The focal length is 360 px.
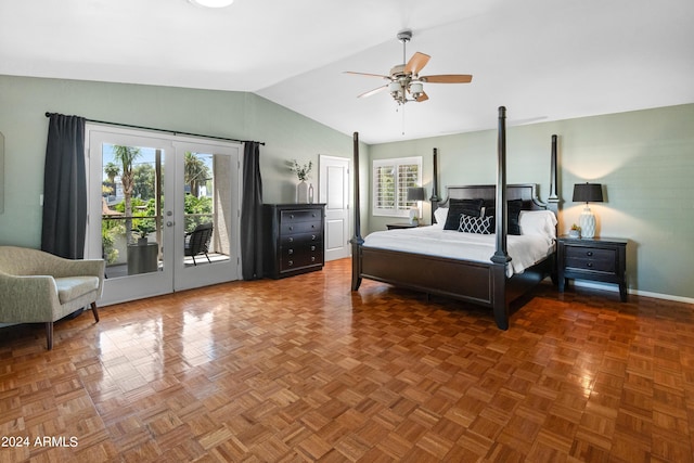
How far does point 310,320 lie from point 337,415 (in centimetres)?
165

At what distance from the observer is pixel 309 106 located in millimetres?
5875

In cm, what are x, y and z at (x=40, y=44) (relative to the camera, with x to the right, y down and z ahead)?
(-242, -147, 282)

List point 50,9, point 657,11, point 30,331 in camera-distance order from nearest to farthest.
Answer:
point 50,9, point 657,11, point 30,331

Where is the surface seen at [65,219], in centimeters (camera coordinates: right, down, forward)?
(-293, -12, 372)

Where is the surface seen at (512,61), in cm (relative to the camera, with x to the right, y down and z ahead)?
(174, -179, 375)

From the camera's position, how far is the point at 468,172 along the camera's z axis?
613 centimetres

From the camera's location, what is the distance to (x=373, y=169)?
25.0 feet

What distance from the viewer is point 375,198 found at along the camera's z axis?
763 cm

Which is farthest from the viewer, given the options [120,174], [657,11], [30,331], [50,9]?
[120,174]

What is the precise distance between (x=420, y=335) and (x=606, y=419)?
1488mm

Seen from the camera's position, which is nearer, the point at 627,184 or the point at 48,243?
the point at 48,243

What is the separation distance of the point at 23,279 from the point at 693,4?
18.4 ft

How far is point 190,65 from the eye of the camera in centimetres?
371

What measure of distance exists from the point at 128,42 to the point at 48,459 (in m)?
2.97

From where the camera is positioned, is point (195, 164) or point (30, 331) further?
point (195, 164)

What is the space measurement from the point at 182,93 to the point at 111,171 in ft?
4.53

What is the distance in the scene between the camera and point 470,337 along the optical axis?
3.22m

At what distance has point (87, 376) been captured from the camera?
2.51 metres

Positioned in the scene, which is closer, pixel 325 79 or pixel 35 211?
pixel 35 211

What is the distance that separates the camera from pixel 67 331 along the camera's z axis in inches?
133

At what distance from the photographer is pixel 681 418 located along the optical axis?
2.03 m

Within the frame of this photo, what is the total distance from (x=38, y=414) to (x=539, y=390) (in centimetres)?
304
